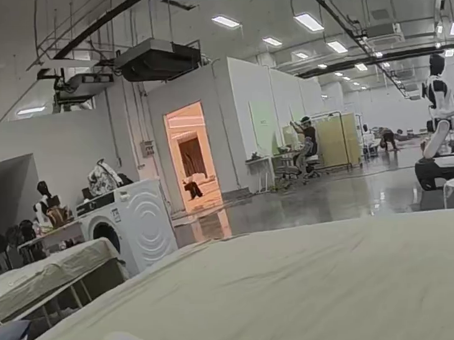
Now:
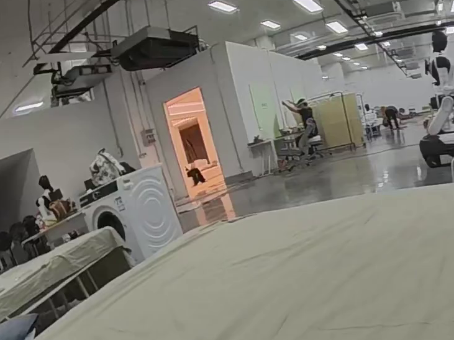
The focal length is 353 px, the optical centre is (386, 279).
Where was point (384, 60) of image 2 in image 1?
[383, 81]
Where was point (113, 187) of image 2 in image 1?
[110, 198]
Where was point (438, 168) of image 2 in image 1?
[433, 191]
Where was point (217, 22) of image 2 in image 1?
[220, 37]
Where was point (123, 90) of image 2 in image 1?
[124, 101]
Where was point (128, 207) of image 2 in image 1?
[124, 219]
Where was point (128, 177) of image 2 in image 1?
[126, 189]
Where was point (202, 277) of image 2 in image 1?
[191, 296]
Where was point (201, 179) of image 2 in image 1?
[198, 193]
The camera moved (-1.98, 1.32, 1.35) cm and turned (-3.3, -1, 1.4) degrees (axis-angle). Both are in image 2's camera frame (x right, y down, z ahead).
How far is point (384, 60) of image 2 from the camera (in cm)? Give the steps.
Match in image 1: (383, 81)
Lens distortion: too large to triangulate
Depth: about 701.3 cm
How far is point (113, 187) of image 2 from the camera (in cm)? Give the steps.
Match in image 1: (110, 198)
Lens distortion: too large to triangulate
Depth: about 210.9 cm
